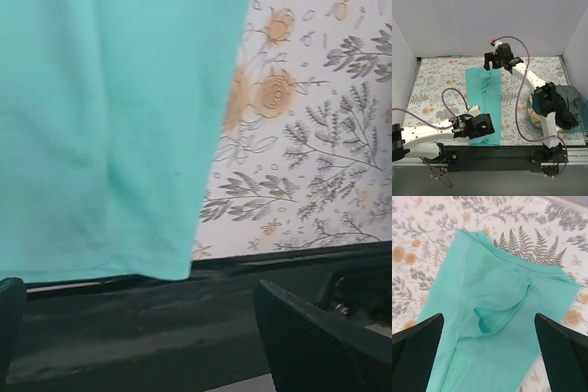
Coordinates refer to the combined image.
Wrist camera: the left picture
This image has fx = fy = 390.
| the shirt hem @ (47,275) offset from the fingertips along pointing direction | 2.1 inches |
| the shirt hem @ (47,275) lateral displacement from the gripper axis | left 2.1 inches |
